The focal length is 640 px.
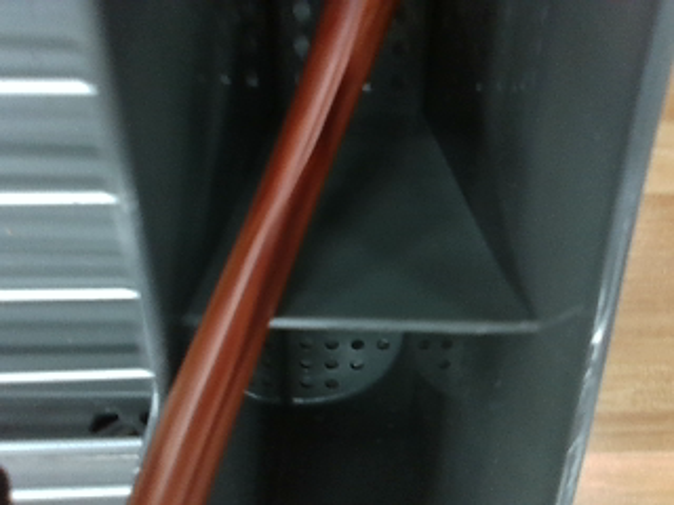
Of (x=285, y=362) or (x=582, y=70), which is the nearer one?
(x=582, y=70)

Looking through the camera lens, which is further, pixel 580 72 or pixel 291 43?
pixel 291 43

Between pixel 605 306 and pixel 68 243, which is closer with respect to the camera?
pixel 605 306

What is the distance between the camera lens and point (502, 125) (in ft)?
0.353

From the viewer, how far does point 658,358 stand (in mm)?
283

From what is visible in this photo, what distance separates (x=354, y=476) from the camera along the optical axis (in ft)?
0.606

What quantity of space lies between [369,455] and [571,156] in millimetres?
132

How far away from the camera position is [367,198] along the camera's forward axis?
119 millimetres

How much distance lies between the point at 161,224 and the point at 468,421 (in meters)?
0.082

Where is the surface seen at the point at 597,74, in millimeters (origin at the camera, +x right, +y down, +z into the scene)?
(28, -20, 74)

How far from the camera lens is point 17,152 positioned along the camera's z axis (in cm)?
18.6

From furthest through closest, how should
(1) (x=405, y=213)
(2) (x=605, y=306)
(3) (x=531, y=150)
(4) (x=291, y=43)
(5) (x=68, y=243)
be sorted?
(5) (x=68, y=243)
(4) (x=291, y=43)
(1) (x=405, y=213)
(3) (x=531, y=150)
(2) (x=605, y=306)

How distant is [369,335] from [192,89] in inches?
4.97

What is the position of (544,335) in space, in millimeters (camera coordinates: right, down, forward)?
(27, 11, 88)

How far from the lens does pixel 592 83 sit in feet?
0.246

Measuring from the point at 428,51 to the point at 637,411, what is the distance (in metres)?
0.219

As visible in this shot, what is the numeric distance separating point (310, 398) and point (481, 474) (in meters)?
0.097

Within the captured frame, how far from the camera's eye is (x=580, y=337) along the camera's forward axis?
7.8 cm

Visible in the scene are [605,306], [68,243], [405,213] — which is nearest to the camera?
[605,306]

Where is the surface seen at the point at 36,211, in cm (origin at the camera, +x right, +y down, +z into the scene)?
(-9.4, -1.2, 19.6)

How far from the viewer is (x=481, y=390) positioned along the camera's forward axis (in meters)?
0.121

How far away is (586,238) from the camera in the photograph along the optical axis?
75 millimetres
